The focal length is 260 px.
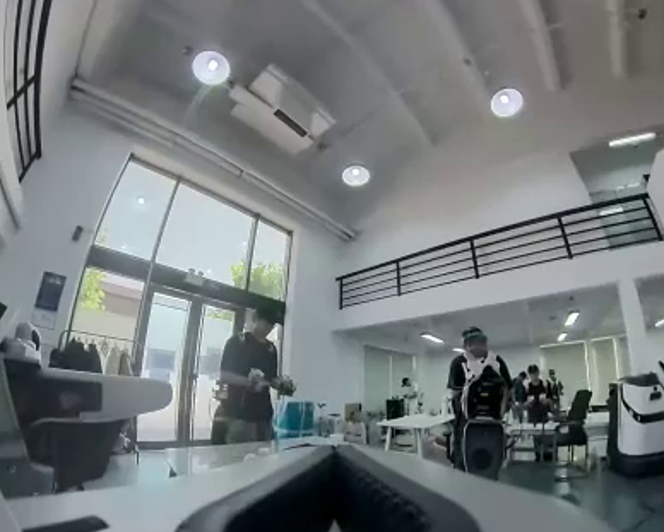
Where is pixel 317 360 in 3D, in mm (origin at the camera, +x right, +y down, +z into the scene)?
(-307, 1920, 5039)

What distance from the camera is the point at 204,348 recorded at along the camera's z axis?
3767 millimetres

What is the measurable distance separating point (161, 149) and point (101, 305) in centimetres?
272.1

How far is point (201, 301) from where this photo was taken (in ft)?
13.047

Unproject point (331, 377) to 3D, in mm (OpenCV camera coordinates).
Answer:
(-24, 2370, 5168)

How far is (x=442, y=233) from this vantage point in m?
4.798

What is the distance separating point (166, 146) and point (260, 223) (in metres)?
2.296

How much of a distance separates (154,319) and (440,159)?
608.0 centimetres

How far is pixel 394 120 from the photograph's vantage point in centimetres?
495.4

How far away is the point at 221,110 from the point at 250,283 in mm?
3291

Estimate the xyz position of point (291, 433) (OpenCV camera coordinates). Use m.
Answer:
(-0.567, 2.243, 2.989)

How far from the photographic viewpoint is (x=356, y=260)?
20.082ft

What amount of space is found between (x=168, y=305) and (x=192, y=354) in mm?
856

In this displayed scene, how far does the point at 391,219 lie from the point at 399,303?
204.0cm

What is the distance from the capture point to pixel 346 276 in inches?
239.10

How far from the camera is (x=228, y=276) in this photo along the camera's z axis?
4472 mm

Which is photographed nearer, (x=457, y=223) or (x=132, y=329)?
(x=132, y=329)

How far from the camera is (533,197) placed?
12.457 feet

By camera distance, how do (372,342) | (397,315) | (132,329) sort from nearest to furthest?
(132,329) < (397,315) < (372,342)

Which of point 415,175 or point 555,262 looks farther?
point 415,175

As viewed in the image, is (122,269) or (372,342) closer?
(122,269)

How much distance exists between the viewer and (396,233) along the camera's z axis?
18.342 ft

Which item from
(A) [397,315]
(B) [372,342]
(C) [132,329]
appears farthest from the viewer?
(B) [372,342]
